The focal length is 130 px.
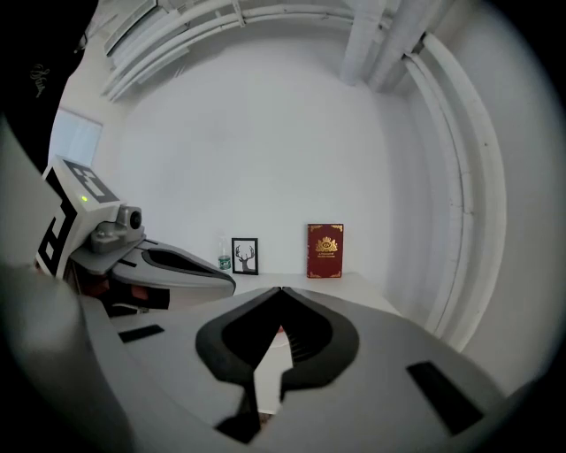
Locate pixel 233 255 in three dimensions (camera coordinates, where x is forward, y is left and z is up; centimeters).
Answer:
(69.7, 27.8, -17.3)

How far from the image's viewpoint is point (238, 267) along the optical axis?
2.269ft

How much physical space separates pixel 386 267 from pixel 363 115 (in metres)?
0.910

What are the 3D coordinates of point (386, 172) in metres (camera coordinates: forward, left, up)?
(0.611, -0.571, 0.289)

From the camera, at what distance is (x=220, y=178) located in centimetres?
69.7

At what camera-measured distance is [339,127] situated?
2.052ft

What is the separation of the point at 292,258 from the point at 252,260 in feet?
0.691

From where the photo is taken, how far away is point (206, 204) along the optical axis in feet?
2.332

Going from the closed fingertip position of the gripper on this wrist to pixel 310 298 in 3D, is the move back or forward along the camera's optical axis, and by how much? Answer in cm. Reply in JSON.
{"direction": "back", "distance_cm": 2.1}

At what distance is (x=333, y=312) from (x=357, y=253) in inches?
27.13

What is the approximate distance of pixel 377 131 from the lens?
60.2 cm

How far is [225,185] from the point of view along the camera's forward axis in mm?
696

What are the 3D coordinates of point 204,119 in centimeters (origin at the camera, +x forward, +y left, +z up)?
(69.2, 54.4, 70.8)

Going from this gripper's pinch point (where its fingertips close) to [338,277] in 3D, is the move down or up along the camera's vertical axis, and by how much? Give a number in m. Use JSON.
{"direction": "down", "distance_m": 0.215}

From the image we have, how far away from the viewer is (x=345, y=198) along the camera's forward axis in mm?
643

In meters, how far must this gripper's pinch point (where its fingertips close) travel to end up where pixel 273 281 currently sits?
0.538

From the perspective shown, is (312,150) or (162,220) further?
(162,220)

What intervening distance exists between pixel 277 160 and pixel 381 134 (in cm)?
64.6

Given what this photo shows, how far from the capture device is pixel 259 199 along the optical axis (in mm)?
682

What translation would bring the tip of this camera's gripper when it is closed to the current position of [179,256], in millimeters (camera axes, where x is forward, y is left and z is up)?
(11, 103, 19)

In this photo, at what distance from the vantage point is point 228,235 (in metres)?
0.705

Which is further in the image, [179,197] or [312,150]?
[179,197]

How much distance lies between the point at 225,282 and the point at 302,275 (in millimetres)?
614

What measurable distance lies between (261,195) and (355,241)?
54.9cm
